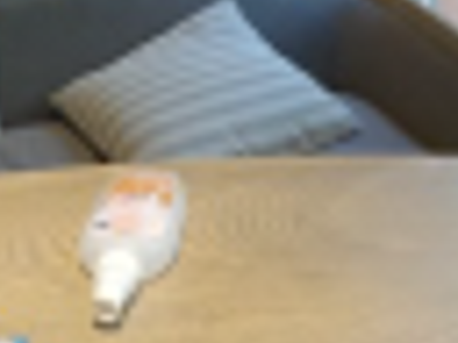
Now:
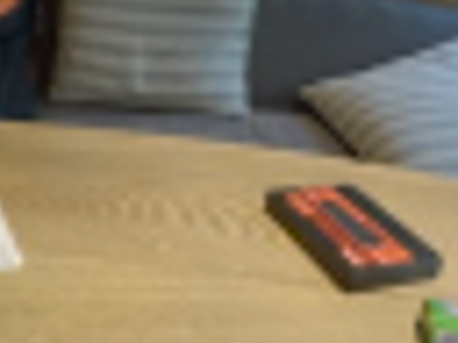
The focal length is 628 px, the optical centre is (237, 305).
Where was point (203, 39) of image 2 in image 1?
out of view
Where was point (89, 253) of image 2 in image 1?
out of view
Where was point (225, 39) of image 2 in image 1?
out of view
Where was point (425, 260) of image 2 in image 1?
out of view
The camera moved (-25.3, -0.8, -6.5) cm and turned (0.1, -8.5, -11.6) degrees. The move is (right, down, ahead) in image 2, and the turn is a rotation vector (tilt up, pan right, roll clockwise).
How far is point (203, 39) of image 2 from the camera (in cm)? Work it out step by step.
Same point in image 1: out of view, so can't triangulate
Estimated depth ~ 124.1 cm
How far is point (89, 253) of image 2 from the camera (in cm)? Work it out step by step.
Same point in image 1: out of view, so can't triangulate
Estimated depth ~ 39.6 cm
